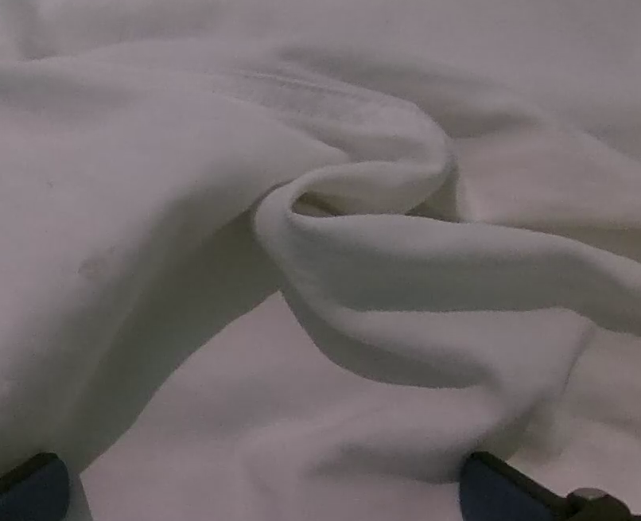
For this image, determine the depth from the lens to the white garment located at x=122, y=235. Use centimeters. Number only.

11.4

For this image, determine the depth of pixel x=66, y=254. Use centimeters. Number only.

11.2

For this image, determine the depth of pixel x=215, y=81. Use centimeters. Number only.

13.6

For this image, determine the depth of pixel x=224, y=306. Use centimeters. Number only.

13.9

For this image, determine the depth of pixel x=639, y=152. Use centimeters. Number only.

19.5

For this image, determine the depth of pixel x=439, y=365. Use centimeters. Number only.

12.5

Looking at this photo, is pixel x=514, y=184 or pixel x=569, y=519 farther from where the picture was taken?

pixel x=514, y=184

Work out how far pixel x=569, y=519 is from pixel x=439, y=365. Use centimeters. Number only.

4.8

